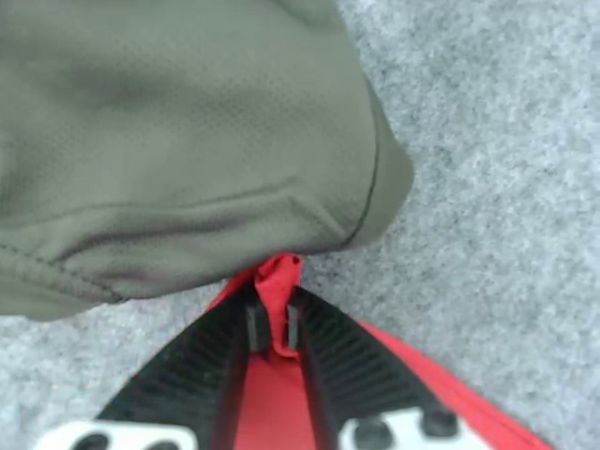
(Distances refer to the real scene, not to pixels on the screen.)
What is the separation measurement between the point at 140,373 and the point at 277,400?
0.058m

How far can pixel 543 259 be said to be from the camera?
6.42 inches

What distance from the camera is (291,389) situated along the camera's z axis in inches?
5.38

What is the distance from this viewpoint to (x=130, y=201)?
11.1cm

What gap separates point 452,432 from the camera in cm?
7.5

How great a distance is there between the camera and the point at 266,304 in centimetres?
12.7

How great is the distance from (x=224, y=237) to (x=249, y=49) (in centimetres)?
5.1

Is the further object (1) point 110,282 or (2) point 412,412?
(1) point 110,282

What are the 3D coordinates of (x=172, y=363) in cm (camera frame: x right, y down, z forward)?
(-2.7, 3.1, 9.6)

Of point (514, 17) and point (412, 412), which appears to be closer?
point (412, 412)

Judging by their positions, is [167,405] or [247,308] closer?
[167,405]

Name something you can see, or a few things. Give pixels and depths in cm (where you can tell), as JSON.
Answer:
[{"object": "red shirt", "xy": [282, 412]}, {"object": "olive shirt", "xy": [188, 141], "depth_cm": 11.4}]

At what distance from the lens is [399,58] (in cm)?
13.8

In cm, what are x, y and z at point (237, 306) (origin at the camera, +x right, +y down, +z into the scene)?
(-1.6, 2.4, 12.2)

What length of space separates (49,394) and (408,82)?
15.5 centimetres

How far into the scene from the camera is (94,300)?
0.118 m

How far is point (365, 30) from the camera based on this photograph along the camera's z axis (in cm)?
13.4

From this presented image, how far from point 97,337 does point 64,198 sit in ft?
0.166
